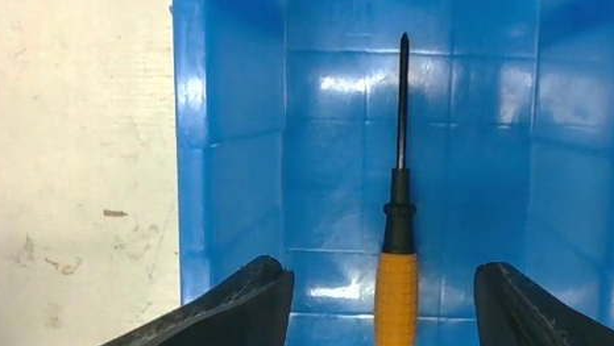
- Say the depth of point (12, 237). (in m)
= 0.328
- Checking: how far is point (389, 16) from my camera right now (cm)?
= 28.1
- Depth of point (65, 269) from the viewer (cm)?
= 32.5
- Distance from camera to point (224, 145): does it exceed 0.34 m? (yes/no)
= no
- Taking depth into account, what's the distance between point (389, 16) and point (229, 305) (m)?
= 0.209
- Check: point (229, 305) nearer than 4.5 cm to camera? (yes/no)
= no
